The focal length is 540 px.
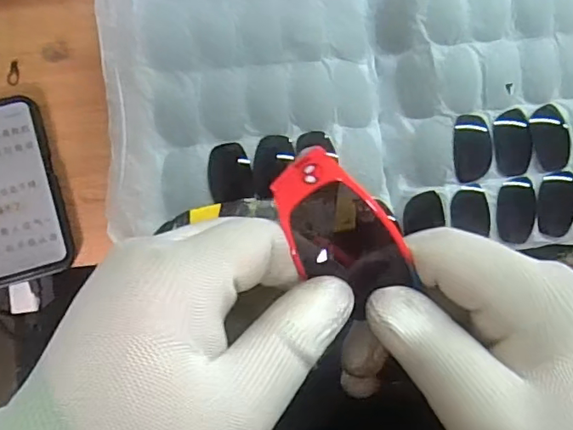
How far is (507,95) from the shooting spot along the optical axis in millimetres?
438

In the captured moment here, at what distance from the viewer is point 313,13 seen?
424 mm

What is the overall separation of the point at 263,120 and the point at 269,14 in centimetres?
8.4

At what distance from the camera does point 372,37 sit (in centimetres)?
44.4

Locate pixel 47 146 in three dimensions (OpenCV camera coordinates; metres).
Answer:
(-0.222, -0.064, 0.508)

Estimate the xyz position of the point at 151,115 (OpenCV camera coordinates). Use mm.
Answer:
(-102, -76, 408)

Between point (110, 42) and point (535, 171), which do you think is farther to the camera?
point (535, 171)

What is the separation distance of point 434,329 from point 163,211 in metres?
0.271

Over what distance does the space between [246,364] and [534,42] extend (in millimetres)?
398

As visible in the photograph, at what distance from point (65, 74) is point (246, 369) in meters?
0.444

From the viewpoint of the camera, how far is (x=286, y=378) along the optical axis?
6.92 inches

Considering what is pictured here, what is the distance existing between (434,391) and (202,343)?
7.9 cm

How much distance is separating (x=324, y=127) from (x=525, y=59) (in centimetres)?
18.3

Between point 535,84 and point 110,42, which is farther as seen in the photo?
point 535,84

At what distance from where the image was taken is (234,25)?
41.1cm

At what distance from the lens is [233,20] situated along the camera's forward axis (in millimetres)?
411

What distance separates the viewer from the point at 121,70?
400 millimetres

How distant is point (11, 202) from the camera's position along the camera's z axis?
497 mm

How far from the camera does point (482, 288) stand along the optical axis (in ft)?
0.598

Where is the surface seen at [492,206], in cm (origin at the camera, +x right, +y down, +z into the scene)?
(17.0, -0.7, 43.2)
